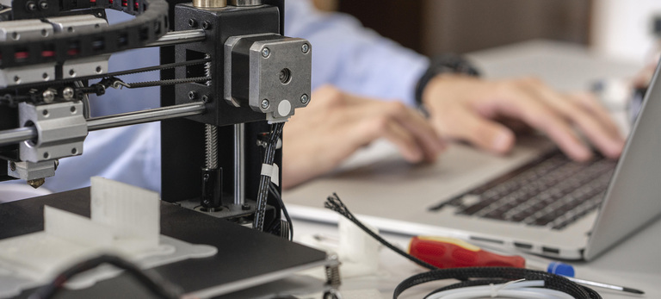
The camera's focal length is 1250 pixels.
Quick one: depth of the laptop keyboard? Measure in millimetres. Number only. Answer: 1055
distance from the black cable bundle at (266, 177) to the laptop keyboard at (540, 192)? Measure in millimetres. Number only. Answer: 349
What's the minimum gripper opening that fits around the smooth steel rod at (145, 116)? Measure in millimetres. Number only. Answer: 7
